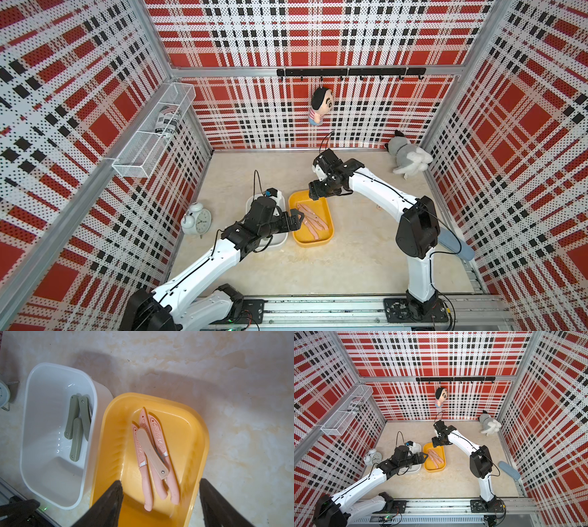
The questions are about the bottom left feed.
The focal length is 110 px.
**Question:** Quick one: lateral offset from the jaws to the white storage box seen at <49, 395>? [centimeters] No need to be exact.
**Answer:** Left 25 cm

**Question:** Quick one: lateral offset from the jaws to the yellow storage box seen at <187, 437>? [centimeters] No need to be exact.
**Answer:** Right 5 cm

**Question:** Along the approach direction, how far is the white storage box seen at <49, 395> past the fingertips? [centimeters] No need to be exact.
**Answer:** 19 cm

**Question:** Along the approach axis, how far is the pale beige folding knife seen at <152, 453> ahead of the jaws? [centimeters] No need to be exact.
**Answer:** 12 cm

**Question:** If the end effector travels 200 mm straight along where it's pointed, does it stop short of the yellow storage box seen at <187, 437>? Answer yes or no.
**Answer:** No

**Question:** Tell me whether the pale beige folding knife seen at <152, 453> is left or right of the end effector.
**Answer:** Left

